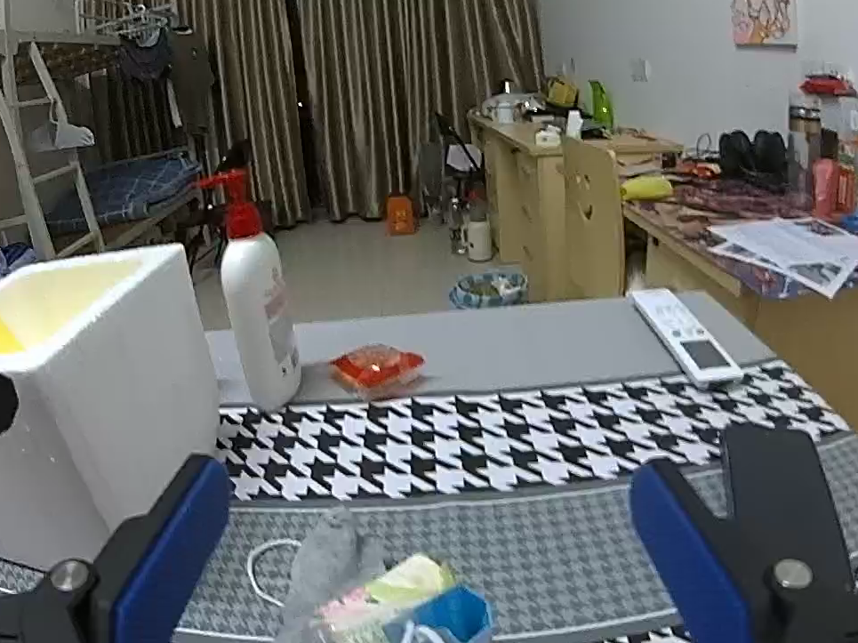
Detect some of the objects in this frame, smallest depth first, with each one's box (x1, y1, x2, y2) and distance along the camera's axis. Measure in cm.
white pump bottle: [202, 169, 301, 411], 41.1 cm
white remote control: [630, 289, 743, 387], 43.7 cm
red snack packet: [330, 344, 424, 398], 45.8 cm
black headphones: [719, 130, 787, 193], 109.0 cm
wooden chair: [563, 138, 625, 299], 116.4 cm

